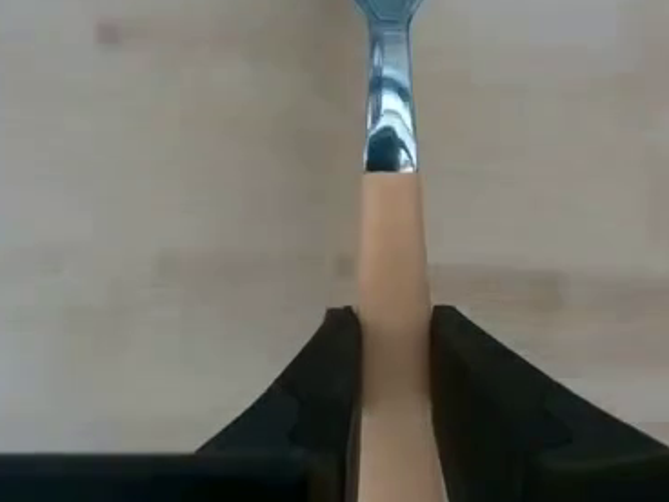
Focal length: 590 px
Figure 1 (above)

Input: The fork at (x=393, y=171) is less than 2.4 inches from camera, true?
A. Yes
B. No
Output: B
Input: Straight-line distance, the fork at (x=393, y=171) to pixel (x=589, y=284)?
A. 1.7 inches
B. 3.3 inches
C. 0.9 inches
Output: B
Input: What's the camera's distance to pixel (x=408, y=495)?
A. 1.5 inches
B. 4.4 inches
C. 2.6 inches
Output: B
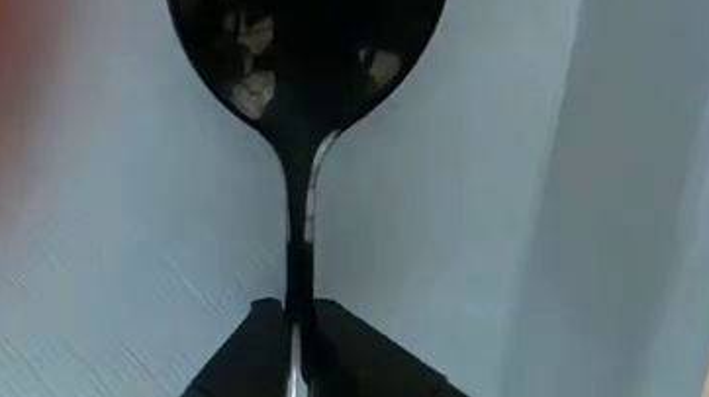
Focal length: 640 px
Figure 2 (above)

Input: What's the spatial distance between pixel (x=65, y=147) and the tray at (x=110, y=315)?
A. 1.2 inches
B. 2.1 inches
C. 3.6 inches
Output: A
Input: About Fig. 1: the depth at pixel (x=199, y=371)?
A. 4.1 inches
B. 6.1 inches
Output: B
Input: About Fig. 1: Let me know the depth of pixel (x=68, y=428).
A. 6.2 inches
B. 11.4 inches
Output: A
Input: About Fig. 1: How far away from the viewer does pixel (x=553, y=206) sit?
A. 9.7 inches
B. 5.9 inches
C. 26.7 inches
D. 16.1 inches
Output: B
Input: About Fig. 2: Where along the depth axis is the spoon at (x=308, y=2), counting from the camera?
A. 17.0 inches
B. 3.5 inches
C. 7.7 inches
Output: B
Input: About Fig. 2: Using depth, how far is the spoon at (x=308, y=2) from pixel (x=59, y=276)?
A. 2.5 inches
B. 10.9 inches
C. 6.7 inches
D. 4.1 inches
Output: A
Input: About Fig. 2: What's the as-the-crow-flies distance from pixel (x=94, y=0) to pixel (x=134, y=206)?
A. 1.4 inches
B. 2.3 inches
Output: A
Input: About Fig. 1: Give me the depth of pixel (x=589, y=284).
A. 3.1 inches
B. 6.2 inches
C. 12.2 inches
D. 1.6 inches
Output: B
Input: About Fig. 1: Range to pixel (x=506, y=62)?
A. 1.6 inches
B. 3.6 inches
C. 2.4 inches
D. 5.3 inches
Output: D
